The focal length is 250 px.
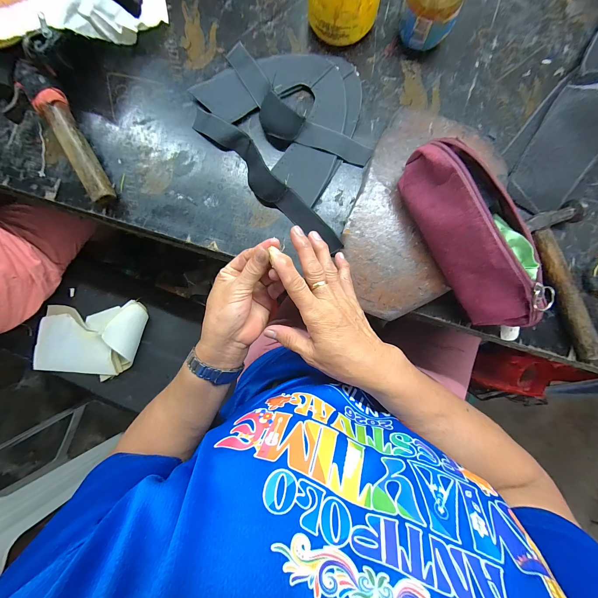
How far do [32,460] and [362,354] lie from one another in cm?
171.9

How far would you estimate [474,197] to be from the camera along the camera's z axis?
9.87 inches

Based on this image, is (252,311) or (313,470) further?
(252,311)

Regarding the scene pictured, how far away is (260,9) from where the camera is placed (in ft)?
1.218

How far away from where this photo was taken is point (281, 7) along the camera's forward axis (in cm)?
37.0

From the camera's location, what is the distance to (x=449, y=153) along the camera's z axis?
0.256m

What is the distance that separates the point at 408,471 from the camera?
0.652 ft

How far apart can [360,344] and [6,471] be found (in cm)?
172.8

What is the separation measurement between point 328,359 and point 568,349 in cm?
31.8

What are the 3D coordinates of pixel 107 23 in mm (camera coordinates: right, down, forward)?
(-252, -363, 336)

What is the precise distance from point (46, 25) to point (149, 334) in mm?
478

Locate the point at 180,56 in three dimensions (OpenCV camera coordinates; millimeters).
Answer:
(-172, -351, 369)

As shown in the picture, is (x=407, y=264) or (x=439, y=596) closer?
(x=439, y=596)

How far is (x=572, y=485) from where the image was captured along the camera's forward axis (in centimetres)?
93.6

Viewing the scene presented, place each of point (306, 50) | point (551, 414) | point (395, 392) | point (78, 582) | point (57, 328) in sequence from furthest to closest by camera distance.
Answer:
point (551, 414) > point (57, 328) > point (306, 50) > point (395, 392) > point (78, 582)

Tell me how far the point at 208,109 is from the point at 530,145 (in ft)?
1.430

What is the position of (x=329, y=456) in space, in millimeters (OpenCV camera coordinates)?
(23, 121, 196)

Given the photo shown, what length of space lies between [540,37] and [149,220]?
59.5 cm

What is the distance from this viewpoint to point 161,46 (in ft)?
1.216

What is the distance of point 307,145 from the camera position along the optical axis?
35.1 cm

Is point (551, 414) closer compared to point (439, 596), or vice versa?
point (439, 596)

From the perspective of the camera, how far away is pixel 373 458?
209mm

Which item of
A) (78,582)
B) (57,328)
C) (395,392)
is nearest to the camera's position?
(78,582)
